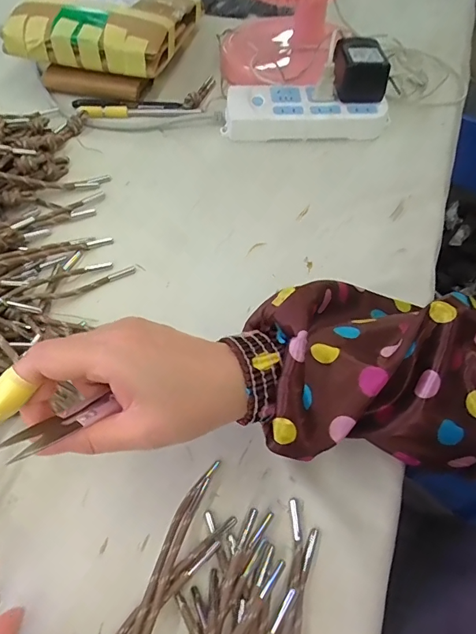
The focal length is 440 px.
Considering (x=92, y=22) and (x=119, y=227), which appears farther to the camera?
(x=92, y=22)

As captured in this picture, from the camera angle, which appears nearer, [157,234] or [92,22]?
[157,234]

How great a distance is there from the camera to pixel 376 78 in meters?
0.49

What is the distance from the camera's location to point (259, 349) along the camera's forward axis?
252mm

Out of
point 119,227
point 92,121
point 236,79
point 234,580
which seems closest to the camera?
point 234,580

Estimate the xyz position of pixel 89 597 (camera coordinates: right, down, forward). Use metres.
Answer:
(-0.086, 0.163, 0.255)

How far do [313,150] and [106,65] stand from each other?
10.37 inches

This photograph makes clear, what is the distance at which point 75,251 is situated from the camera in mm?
398

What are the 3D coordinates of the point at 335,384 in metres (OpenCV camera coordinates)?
(0.056, 0.039, 0.252)

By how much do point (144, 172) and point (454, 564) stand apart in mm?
431

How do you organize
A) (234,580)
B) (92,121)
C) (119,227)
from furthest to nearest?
(92,121)
(119,227)
(234,580)

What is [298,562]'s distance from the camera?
0.26 metres

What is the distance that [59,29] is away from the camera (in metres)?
0.50

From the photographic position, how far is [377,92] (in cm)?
50.3

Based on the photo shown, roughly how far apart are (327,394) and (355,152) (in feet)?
1.17

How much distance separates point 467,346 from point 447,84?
17.54 inches

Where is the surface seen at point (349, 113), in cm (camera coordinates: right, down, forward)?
(12.8, -23.4, 50.4)

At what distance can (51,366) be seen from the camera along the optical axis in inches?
8.27

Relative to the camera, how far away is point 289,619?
0.24 m

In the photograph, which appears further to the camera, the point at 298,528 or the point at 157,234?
the point at 157,234

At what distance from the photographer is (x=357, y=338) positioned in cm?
27.7

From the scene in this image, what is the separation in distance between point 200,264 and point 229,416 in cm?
19.3

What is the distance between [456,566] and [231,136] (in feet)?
1.51
